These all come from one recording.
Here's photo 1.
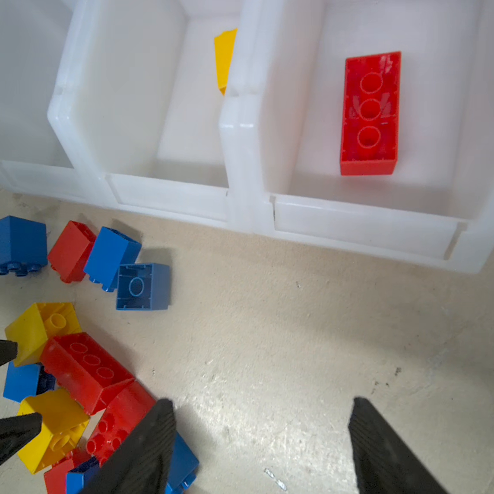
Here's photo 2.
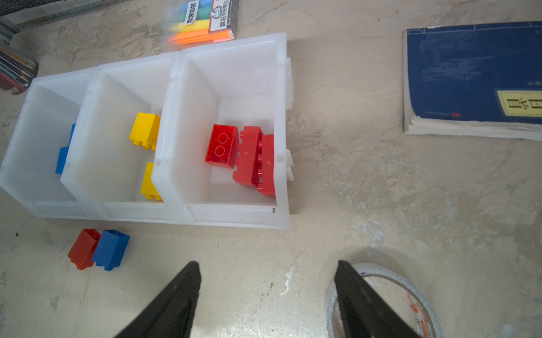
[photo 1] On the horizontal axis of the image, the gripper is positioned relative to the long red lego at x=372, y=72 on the left.
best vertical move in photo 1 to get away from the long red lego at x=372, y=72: down
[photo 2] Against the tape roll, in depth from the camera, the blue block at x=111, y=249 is farther.
